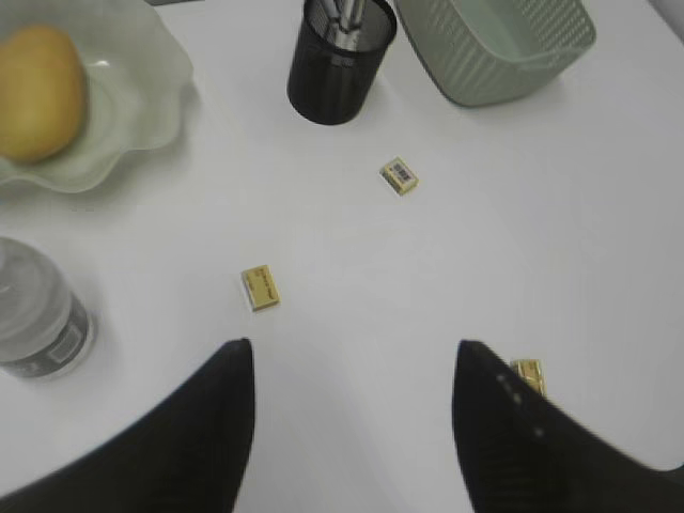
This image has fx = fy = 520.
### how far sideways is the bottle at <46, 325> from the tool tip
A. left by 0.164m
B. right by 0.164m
A

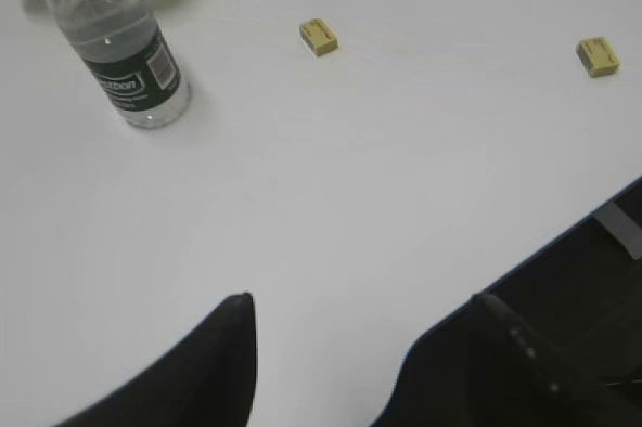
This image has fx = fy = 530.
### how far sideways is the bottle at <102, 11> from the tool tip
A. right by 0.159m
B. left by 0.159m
B

